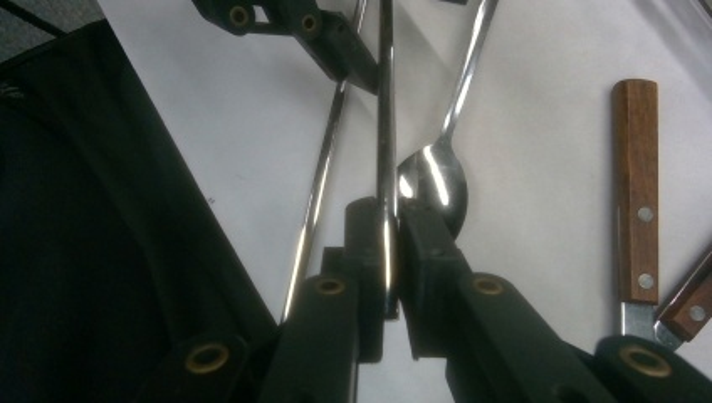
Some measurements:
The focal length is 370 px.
The spoon @ <430, 173> is fixed in place; which horizontal direction should the tan handle @ <633, 91> be shifted to reach it?

left

Image question: is the tan handle @ <633, 91> up or down from the spoon @ <430, 173>?

up

